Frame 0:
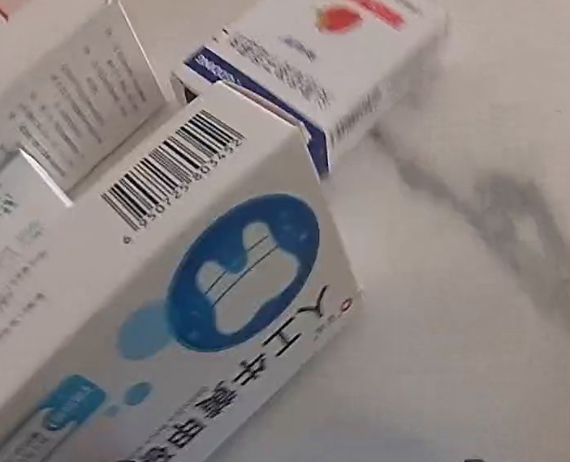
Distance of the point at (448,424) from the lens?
around 187 mm

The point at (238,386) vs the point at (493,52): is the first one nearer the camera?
yes

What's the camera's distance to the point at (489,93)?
around 234 mm

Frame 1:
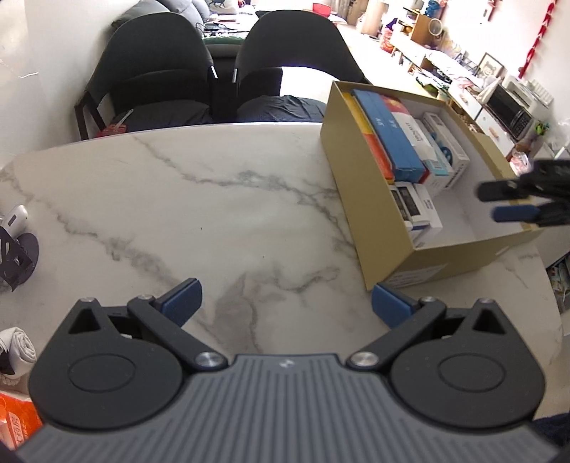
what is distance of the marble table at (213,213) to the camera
around 336 mm

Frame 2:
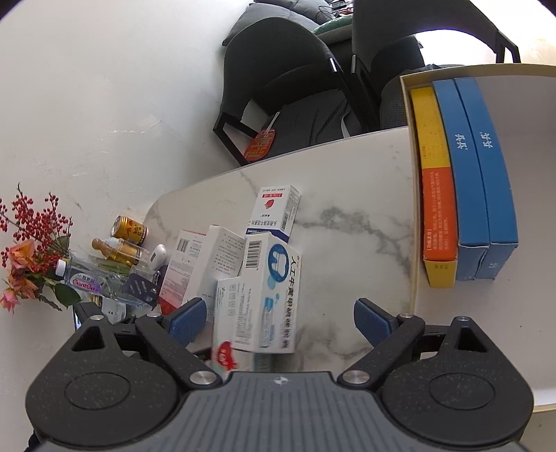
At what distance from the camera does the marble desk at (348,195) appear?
around 336 mm

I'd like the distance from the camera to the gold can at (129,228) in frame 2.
around 595 mm

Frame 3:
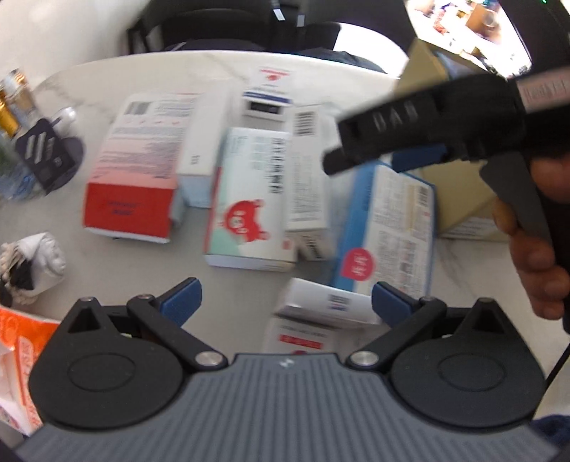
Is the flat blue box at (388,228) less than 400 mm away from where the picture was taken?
yes

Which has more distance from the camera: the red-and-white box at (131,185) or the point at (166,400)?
the red-and-white box at (131,185)

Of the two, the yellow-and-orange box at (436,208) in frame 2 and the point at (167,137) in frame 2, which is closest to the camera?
the yellow-and-orange box at (436,208) in frame 2

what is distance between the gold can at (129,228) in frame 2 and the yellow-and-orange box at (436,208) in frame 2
around 664 mm

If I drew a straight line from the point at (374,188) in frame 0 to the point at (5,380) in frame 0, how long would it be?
around 145 mm

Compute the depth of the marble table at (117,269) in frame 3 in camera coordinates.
around 230 mm

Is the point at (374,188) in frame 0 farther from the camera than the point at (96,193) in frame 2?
no

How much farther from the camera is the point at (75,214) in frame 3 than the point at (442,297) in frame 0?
38 mm

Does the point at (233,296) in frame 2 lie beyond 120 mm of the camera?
yes

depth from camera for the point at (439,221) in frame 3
around 283 mm

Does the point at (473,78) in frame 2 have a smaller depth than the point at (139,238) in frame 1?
yes

